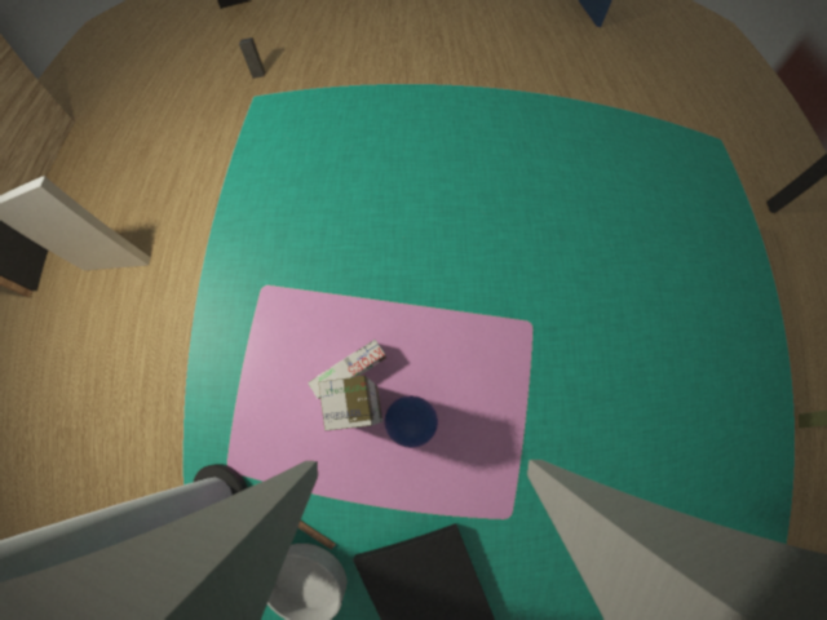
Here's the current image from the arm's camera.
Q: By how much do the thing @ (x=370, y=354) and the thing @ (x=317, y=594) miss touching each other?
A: Approximately 0.211 metres
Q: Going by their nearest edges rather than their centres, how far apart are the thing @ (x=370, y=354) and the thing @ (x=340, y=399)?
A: Approximately 0.006 metres
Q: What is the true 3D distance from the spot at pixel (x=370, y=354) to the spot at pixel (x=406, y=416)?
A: Approximately 0.100 metres
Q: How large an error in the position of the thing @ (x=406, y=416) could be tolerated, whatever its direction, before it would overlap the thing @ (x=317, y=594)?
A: Approximately 0.191 metres
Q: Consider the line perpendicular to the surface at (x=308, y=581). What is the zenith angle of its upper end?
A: Approximately 0°
